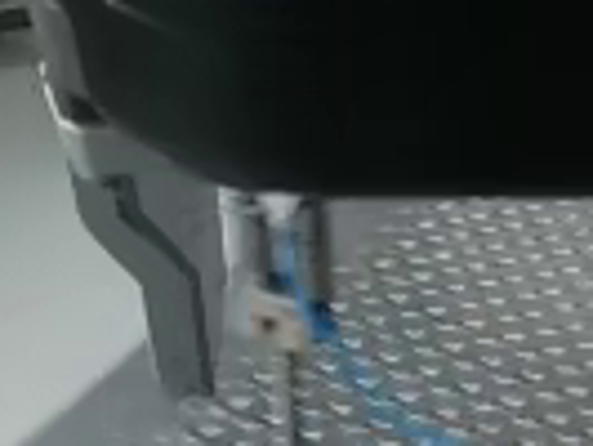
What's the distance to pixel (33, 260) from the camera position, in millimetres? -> 1920
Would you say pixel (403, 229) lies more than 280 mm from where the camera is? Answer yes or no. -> yes
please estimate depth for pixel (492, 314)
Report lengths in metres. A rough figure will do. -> 0.61
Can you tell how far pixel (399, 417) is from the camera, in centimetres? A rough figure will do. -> 56
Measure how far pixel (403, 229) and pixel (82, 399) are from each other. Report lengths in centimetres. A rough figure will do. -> 19
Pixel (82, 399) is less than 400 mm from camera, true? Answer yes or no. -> no
